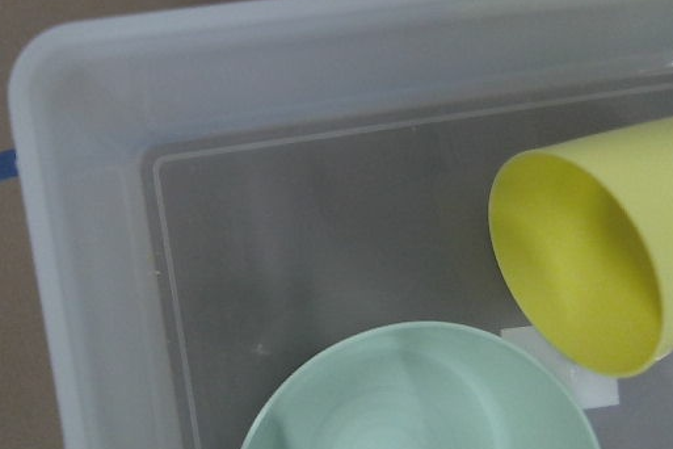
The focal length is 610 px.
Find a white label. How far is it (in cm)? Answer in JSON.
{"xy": [598, 393], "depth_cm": 23.8}
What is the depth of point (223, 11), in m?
0.126
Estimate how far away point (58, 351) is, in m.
0.128
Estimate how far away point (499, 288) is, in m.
0.236
